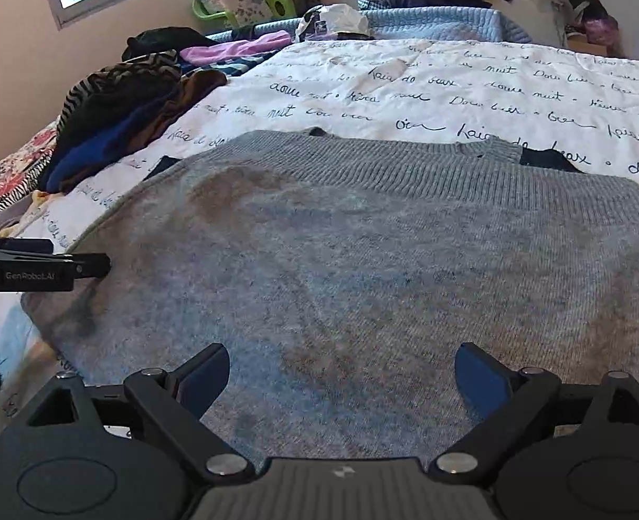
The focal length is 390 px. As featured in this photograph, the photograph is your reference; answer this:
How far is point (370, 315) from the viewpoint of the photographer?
0.188m

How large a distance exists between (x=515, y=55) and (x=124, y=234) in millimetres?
542

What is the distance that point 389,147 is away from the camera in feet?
1.025

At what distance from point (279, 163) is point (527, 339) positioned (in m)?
0.246

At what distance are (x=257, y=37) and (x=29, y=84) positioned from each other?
4.210ft

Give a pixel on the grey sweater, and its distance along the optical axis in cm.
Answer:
[374,262], 21.2 cm

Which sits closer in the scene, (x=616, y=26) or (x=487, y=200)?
(x=487, y=200)

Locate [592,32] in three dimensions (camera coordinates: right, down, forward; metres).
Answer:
(1.296, -1.101, 1.317)

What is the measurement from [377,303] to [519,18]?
181.6cm

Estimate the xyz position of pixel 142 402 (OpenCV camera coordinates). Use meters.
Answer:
(-0.038, 0.030, 0.074)

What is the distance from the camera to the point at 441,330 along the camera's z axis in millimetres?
169

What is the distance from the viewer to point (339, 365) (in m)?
0.171

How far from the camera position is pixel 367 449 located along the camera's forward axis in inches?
5.85

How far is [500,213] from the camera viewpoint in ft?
0.724

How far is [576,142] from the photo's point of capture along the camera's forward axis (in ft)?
0.894

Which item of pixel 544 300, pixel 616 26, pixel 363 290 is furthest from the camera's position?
pixel 616 26

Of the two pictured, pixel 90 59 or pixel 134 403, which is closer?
pixel 134 403

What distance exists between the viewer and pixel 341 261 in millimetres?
219
